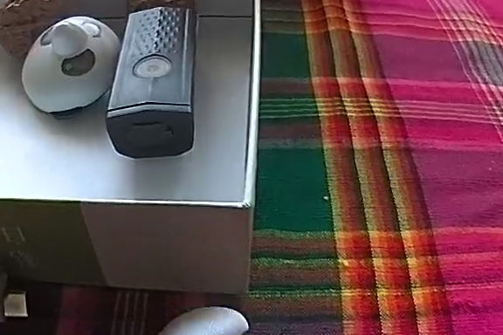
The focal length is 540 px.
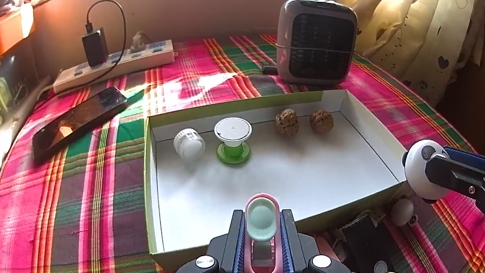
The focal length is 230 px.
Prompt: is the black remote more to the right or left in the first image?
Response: left

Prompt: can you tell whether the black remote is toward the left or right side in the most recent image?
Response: right

